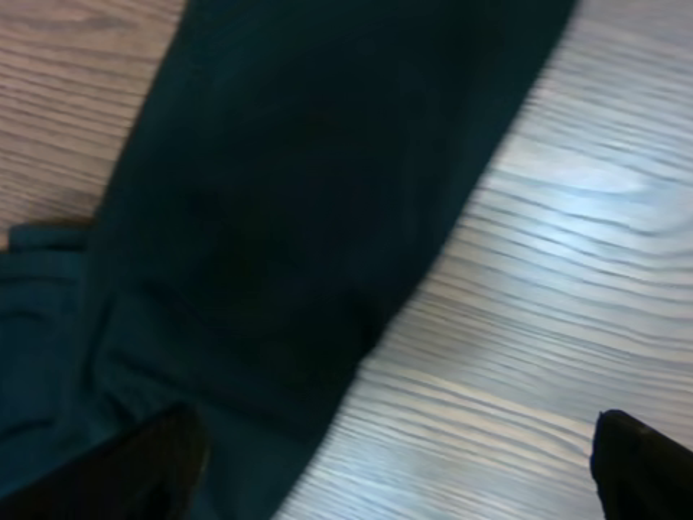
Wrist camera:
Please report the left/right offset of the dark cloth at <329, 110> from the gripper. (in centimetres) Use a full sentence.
The side-to-side move that centers the gripper on the dark cloth at <329, 110> is 3.2cm to the left.
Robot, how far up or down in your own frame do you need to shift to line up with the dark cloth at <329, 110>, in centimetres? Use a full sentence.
The TCP, moving up or down in the tool frame to center on the dark cloth at <329, 110>, needs to go 4.0cm up.
